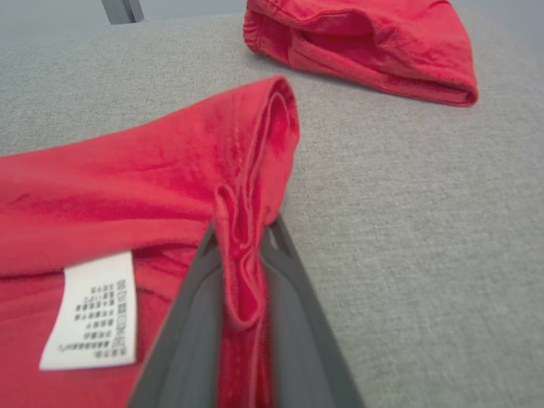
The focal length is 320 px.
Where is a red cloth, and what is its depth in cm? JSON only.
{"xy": [359, 28], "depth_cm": 18.8}
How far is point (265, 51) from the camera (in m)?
0.22
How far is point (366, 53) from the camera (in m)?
0.19
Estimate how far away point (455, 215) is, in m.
0.15
